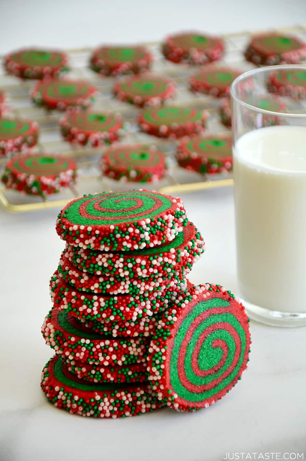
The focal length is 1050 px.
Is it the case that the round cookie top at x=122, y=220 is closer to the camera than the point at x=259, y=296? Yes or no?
yes
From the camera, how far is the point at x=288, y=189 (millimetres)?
520 millimeters
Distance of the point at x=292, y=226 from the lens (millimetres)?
531 millimeters
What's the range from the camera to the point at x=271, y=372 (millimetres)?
528 millimeters
